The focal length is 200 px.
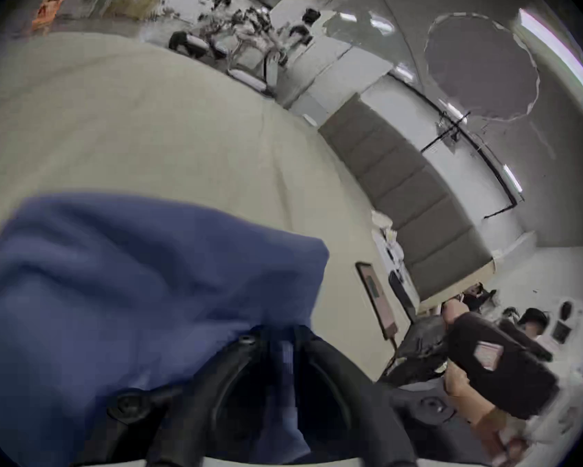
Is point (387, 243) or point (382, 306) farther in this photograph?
point (387, 243)

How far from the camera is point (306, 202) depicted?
369mm

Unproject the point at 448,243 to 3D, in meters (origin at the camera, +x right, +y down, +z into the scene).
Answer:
(0.635, 0.031, 0.632)

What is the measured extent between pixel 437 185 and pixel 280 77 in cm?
389.0

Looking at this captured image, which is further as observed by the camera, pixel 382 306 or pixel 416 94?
pixel 416 94

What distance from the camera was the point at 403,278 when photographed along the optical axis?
23.68 inches

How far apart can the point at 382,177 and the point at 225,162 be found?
798 millimetres

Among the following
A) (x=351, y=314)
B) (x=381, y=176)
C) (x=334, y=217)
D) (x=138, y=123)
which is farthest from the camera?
(x=381, y=176)

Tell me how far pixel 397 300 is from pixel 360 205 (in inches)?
14.18

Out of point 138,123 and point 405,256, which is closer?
point 138,123

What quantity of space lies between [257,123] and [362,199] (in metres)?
0.52

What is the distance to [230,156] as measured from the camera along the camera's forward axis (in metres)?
0.28

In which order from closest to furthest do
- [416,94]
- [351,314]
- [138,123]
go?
1. [138,123]
2. [351,314]
3. [416,94]

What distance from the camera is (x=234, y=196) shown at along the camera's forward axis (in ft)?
0.75

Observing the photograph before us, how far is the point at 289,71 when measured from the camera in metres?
2.96

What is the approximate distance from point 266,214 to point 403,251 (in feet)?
2.36

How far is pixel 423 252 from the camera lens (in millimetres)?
695

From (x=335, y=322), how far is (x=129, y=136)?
34.3cm

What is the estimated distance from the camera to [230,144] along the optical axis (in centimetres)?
29.6

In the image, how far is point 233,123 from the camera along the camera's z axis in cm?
35.7

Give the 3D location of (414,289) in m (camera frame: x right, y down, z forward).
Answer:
(0.500, 0.219, 0.676)

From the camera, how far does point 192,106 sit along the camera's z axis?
28.6 cm

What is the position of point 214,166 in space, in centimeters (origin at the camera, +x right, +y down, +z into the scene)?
(-9.9, -8.8, 23.4)
